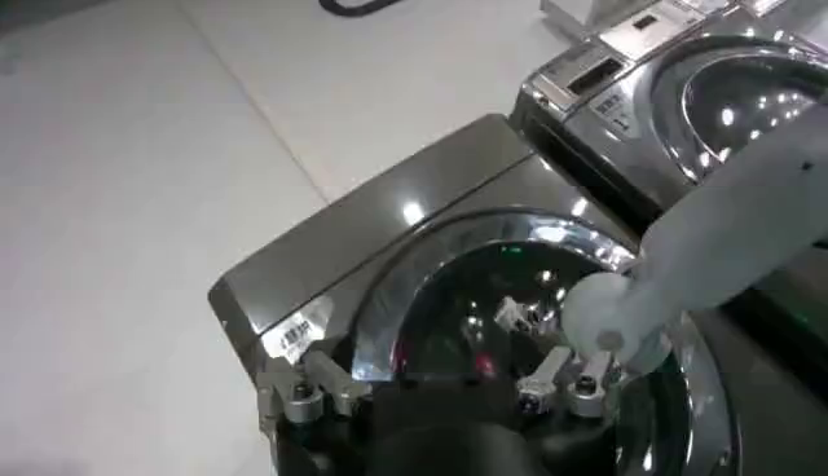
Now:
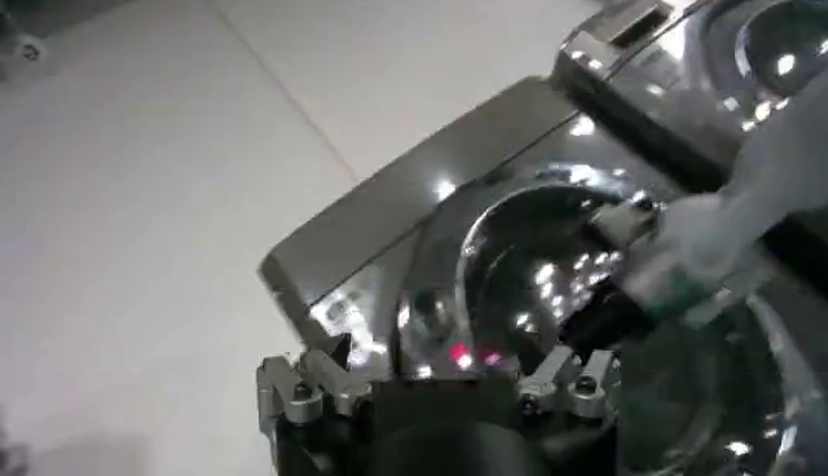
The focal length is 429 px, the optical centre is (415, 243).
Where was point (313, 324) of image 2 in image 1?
[262, 352]
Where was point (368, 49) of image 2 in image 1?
[341, 70]
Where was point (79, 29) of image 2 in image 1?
[40, 26]
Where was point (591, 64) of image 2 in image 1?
[550, 105]
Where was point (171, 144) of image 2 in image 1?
[132, 152]
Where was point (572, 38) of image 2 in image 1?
[531, 79]
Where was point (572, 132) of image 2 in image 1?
[528, 171]
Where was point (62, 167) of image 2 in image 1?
[9, 169]
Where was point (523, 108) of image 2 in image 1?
[483, 144]
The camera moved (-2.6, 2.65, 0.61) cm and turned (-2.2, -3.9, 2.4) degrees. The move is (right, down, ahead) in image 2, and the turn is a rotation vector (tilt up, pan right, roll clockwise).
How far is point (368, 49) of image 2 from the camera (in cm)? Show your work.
In image 1: (341, 70)
Lens distortion: small
Corrected for the turn = (341, 70) rotated by (2.2, 3.9, -2.4) degrees = (362, 55)
Disparity in x = 362 - 368 = -6 px, too small to triangulate
Depth ≈ 220.1 cm
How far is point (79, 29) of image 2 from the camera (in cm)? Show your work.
In image 1: (40, 26)
Lens distortion: small
Corrected for the turn = (40, 26) rotated by (2.2, 3.9, -2.4) degrees = (74, 33)
Disparity in x = 74 - 79 = -5 px, too small to triangulate
Depth ≈ 242.7 cm
